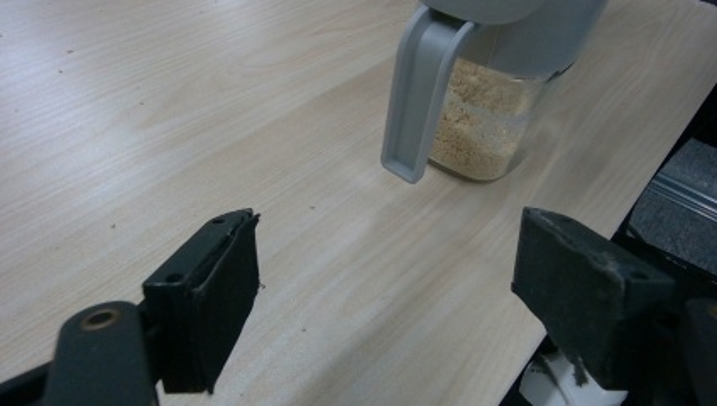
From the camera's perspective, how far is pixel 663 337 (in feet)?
0.205

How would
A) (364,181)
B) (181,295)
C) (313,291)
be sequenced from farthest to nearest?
(364,181), (313,291), (181,295)

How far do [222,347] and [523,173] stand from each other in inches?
7.64

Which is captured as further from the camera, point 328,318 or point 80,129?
point 80,129

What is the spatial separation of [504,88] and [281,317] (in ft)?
0.457

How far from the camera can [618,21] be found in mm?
343

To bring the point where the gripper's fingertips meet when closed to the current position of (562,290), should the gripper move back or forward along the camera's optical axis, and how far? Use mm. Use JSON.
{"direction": "back", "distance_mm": 33}

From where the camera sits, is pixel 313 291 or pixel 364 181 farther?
pixel 364 181

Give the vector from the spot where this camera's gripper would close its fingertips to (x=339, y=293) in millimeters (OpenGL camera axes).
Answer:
(-18, -33, -52)

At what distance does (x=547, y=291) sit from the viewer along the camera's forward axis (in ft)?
0.282

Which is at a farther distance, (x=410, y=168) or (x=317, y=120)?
(x=317, y=120)

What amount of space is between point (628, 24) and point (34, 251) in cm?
48.0

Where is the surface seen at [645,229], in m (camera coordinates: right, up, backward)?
(0.717, -0.065, -0.911)

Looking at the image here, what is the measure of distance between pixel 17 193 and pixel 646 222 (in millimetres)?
1172

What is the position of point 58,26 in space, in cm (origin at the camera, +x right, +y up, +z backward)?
(-25.7, 15.1, -31.2)

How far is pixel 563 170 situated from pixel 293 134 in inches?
6.56

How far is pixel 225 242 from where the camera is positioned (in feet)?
0.262

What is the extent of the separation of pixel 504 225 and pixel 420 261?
0.052 metres

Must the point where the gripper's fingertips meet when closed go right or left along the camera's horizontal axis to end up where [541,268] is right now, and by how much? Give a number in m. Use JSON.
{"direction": "right", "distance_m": 0.034}

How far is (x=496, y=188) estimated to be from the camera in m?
0.208

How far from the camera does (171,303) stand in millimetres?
64

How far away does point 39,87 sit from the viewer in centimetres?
25.7

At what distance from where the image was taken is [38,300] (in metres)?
0.160

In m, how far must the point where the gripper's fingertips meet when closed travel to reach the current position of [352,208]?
0.084

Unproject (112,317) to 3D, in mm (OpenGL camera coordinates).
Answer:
(-43, -20, -64)

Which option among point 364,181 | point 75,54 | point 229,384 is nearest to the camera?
point 229,384

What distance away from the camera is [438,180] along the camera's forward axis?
0.692ft
